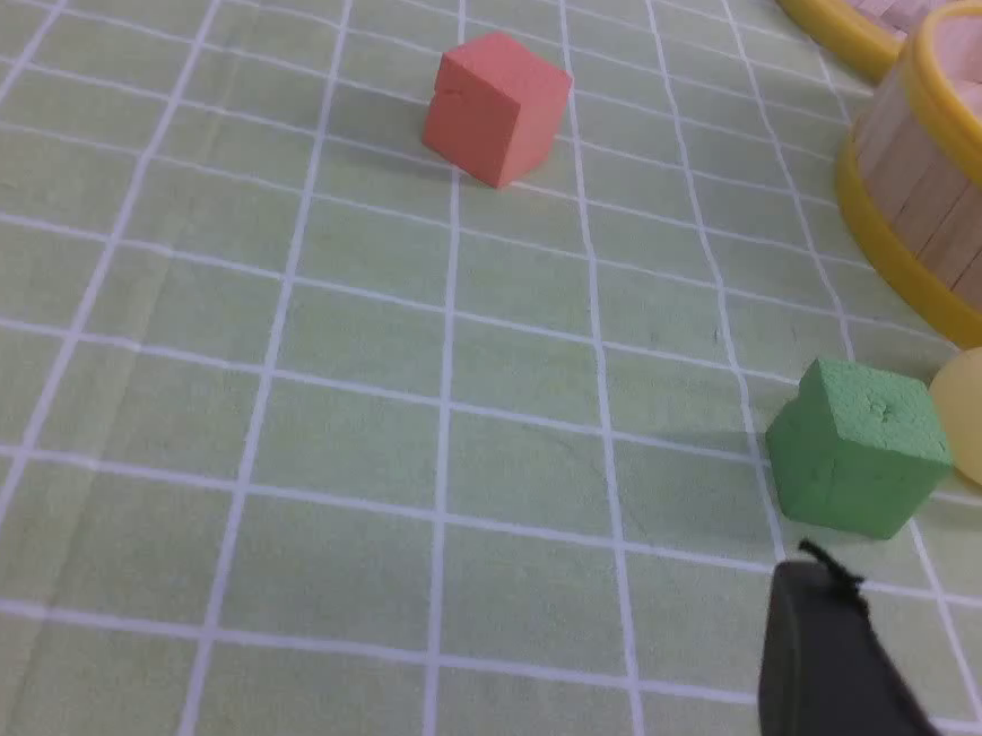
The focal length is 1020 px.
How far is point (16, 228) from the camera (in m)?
0.270
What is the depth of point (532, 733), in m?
0.212
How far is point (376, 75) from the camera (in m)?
0.385
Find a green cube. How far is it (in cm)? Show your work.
Pixel: (859, 447)
Edge pixels: (766, 428), (952, 470)
Span in pixels = √((952 - 766)² + (470 - 428)²) = 191 px
Physical span ≈ 5.2 cm
Depth = focal length · physical span / span in pixels = 1020 · 5.2 / 191 = 27.8 cm
